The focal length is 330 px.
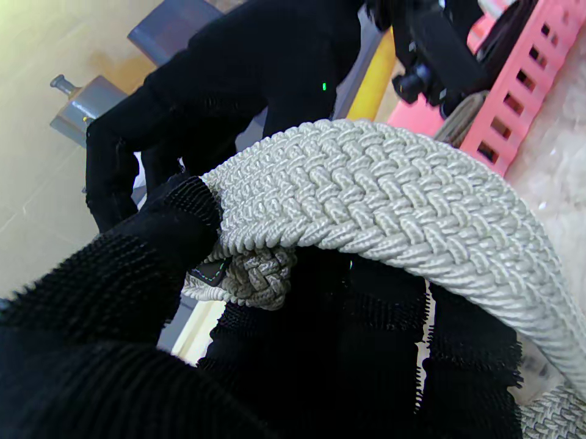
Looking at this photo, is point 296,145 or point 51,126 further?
point 51,126

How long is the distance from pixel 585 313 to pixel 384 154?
0.185 metres

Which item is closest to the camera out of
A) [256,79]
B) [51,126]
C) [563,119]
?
[256,79]

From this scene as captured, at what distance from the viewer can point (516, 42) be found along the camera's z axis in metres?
0.310

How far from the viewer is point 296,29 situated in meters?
0.143

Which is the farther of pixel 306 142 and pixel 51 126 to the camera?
pixel 51 126

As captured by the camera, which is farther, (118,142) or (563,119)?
(563,119)

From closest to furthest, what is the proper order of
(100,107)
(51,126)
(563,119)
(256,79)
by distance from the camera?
(256,79) < (563,119) < (51,126) < (100,107)

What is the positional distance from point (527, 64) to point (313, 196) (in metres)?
0.314

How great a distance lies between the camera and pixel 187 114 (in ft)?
0.524

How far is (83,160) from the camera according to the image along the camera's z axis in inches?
16.06

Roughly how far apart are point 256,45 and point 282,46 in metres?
0.012

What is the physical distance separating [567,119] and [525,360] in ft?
0.640

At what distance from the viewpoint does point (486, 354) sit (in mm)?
96

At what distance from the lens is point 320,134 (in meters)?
0.086

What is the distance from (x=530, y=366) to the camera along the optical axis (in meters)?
0.192

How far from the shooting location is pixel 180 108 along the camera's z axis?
15.8cm

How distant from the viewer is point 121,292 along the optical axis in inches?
2.39

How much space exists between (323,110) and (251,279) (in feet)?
0.266

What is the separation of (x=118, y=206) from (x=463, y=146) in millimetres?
260

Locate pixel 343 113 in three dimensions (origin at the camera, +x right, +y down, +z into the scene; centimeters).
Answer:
(10.3, -21.5, 68.8)

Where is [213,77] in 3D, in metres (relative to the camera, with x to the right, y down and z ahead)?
(-0.035, -0.063, 0.151)

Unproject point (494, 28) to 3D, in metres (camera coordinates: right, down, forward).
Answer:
(0.217, -0.206, 0.368)
